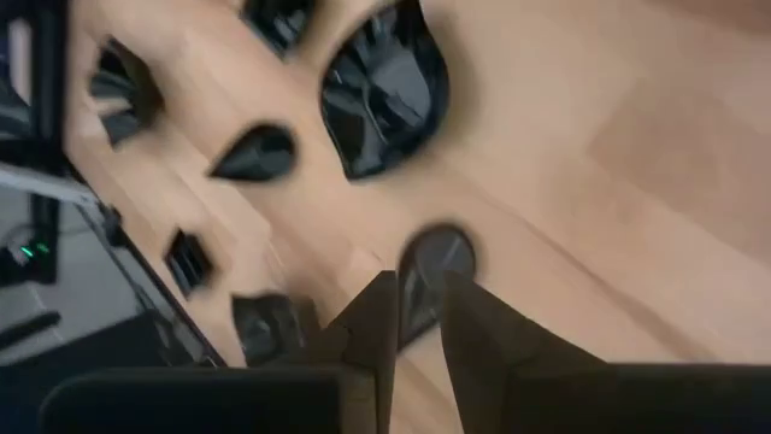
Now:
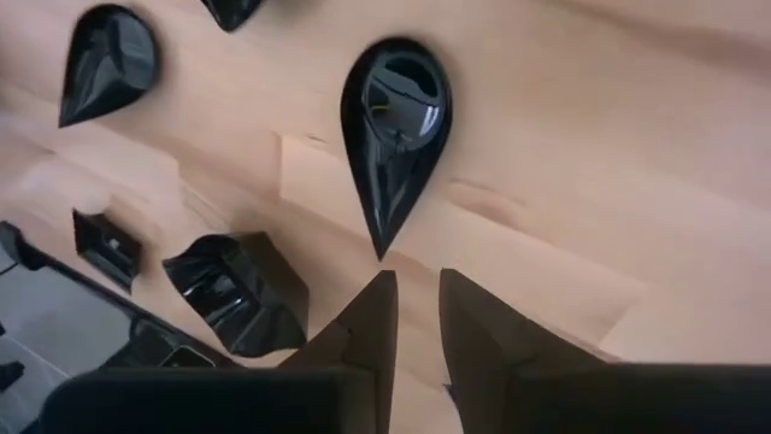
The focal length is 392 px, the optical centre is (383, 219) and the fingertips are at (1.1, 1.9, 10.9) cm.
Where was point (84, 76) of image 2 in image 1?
[237, 154]
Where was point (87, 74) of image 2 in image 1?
[239, 153]
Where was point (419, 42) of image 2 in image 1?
[462, 230]
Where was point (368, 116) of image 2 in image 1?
[416, 264]
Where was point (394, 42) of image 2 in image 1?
[447, 226]
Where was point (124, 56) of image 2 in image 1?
[265, 152]
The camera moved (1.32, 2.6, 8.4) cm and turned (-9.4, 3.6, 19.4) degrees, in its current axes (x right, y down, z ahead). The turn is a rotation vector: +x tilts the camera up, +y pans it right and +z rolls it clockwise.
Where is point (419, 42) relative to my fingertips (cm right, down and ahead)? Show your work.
Same point in image 1: (462, 230)
Lens distortion: small
Corrected for the turn = (462, 230) rotated by (9.4, -3.6, -19.4) degrees = (426, 144)
Shift in y = 144 - 42 = 102 px
Pixels from centre = 144 - 219 = -75 px
Depth = (focal length · move down - pixels from centre · move ahead) / shift = (392 · 2.6 - (-75) · 8.4) / 102 = (1019.2 - (-630)) / 102 = 1649.2 / 102 = 16.2 cm
Right of the camera = (x - centre x) · depth / focal length = (419 - 383) · 16.2 / 392 = 1.5 cm
Down from the camera = (y - centre y) · depth / focal length = (42 - 219) · 16.2 / 392 = -7.3 cm
Offset = (right, down, depth) - fingertips = (1.5, -7.3, 16.2) - (1.1, 1.9, 10.9) = (0.4, -9.2, 5.3) cm
Would closing now pinch that exact spot? no
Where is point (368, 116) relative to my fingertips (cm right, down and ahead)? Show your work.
Same point in image 1: (416, 264)
Lens distortion: small
Corrected for the turn = (416, 264) rotated by (9.4, -3.6, -19.4) degrees = (394, 191)
Shift in y = 191 - 116 = 75 px
Pixels from centre = 191 - 219 = -28 px
Depth = (focal length · move down - pixels from centre · move ahead) / shift = (392 · 2.6 - (-28) · 8.4) / 75 = (1019.2 - (-235.2)) / 75 = 1254.4 / 75 = 16.7 cm
Right of the camera = (x - centre x) · depth / focal length = (368 - 383) · 16.7 / 392 = -0.6 cm
Down from the camera = (y - centre y) · depth / focal length = (116 - 219) · 16.7 / 392 = -4.4 cm
Offset = (right, down, depth) - fingertips = (-0.6, -4.4, 16.7) - (1.1, 1.9, 10.9) = (-1.7, -6.3, 5.8) cm
Would closing now pinch that exact spot? no
